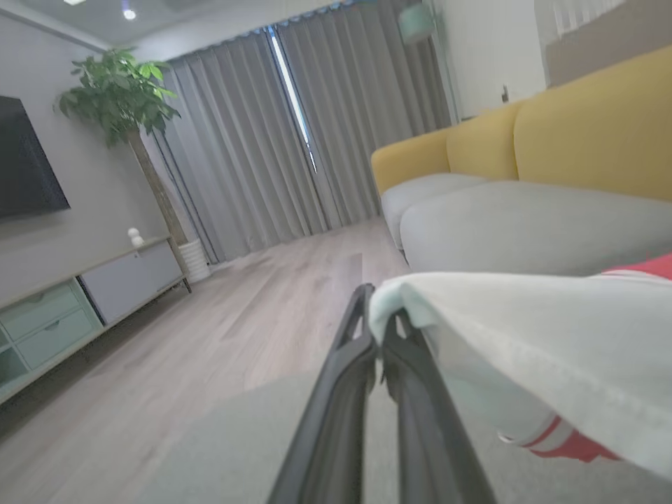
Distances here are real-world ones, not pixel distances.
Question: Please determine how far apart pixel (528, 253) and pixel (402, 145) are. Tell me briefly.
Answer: The distance separating pixel (528, 253) and pixel (402, 145) is roughly 2.26 m.

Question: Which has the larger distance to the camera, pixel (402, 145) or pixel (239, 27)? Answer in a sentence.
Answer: Looking at pixel (402, 145) and pixel (239, 27), the one further back is pixel (239, 27).

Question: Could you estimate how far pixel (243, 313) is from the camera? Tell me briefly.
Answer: The depth of pixel (243, 313) is 1.96 m.

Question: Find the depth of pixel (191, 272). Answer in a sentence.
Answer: Relative to the camera, pixel (191, 272) sits at a depth of 3.10 m.

